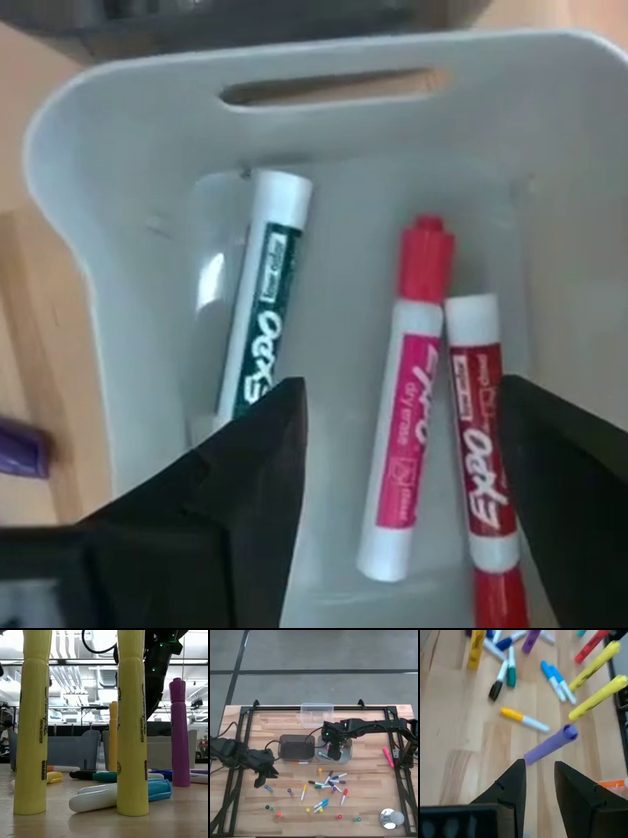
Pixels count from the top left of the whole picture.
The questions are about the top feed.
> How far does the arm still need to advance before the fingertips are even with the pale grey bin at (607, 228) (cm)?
About 5.1cm along the axis.
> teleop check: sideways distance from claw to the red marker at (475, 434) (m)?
Roughly 0.027m to the right.
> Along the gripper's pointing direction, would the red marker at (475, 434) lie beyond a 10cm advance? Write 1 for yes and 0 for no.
0
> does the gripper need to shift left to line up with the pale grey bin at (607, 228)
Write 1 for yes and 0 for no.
0
